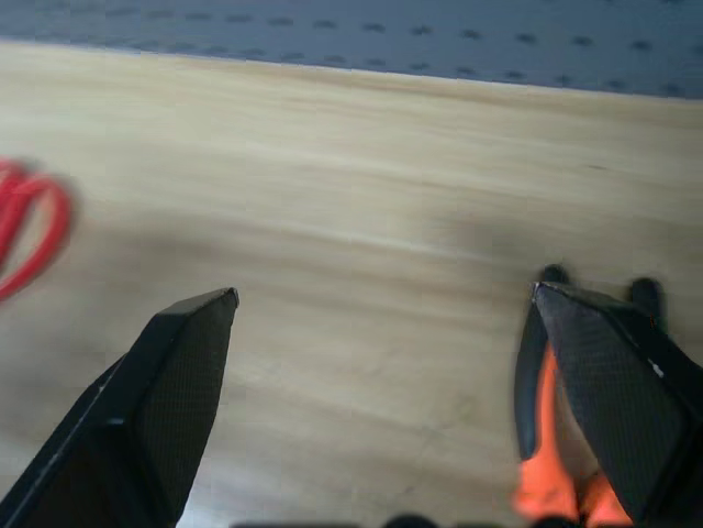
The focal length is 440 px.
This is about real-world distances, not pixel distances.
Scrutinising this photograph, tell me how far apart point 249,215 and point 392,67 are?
110 mm

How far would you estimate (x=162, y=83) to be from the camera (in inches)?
10.12

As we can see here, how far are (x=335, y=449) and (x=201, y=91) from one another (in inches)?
8.18

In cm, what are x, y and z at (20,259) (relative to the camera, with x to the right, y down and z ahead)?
(-18.3, -0.3, 24.0)

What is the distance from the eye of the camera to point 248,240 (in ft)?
0.731

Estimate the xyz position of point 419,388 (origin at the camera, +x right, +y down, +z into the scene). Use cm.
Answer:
(3.3, 5.5, 19.0)

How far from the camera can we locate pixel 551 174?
20.9 cm

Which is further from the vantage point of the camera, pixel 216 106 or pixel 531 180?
pixel 216 106

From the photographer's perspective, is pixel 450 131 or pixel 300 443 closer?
pixel 300 443

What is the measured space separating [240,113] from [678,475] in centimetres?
24.0

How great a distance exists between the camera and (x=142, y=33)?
24.4 cm

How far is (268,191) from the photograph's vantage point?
22.9cm

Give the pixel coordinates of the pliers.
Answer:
(548, 441)

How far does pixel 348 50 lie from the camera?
22.5cm

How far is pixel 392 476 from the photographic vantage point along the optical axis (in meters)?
0.182

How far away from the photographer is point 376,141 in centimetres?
22.8

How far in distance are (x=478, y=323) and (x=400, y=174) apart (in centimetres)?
8.4

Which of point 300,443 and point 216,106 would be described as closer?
point 300,443
